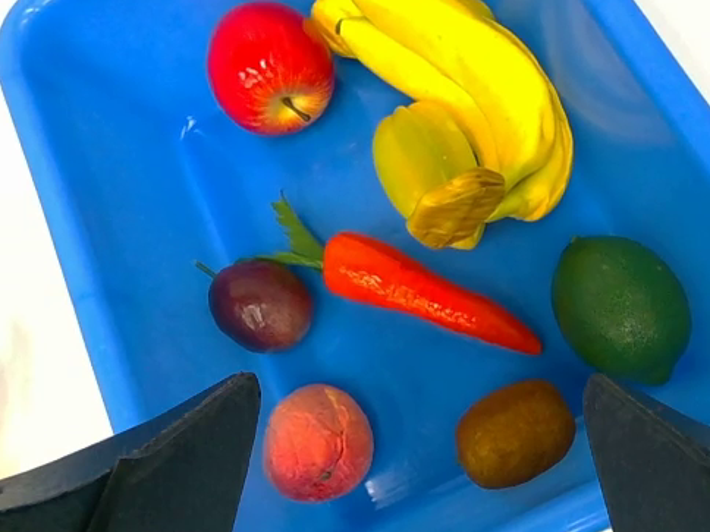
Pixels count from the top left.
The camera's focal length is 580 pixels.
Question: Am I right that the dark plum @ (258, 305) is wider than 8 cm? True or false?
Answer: False.

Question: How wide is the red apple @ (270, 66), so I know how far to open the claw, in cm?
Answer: Around 7.6 cm across.

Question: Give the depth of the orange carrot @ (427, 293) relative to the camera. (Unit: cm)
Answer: The camera is 34.5 cm from the orange carrot @ (427, 293).

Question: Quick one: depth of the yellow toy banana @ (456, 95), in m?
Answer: It's roughly 0.350 m from the lens.

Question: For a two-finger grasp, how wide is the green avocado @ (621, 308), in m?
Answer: I'd put it at 0.077 m.

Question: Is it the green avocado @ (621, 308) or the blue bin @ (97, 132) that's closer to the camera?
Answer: Pretty sure it's the green avocado.

